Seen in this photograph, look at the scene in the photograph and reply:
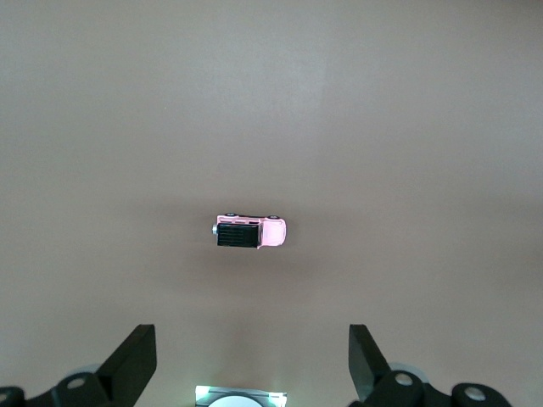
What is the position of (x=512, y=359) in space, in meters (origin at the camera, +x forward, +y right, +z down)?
(0.701, 0.513, 0.327)

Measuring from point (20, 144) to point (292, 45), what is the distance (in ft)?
1.672

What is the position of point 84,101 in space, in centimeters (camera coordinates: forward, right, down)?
(56.7, -33.0, -18.4)

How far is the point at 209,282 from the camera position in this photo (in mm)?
648

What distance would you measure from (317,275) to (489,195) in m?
0.359

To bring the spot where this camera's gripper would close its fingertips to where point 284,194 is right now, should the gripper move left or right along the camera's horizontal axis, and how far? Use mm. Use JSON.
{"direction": "right", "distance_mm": 30}

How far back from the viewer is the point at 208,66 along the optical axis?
0.558 metres

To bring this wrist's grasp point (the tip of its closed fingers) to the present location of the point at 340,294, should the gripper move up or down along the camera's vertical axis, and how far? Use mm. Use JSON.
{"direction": "down", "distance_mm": 113}

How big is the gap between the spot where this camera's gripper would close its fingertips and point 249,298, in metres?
0.509

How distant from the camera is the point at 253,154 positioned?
59.3 centimetres

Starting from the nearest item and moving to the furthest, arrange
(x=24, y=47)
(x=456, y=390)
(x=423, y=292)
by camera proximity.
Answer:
1. (x=456, y=390)
2. (x=24, y=47)
3. (x=423, y=292)

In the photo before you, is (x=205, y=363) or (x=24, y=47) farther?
(x=205, y=363)

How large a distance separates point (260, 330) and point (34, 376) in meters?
0.488

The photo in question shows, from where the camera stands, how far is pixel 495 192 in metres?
0.617

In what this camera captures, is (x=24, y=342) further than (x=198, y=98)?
Yes

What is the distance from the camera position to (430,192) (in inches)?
24.19

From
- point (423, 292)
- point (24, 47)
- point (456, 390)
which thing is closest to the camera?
point (456, 390)

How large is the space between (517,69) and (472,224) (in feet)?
0.926

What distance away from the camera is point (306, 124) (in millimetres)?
583

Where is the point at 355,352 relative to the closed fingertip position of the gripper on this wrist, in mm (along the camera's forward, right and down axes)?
(-27, 45, -1)

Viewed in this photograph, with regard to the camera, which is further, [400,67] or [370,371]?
[400,67]

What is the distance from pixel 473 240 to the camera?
2.091 ft

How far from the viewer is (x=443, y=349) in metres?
0.691

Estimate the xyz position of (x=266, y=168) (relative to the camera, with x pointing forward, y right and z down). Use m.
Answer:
(0.599, -0.013, -0.071)

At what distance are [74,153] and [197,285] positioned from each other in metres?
0.332

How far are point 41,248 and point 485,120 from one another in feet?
2.827

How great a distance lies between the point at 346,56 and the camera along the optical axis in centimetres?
55.8
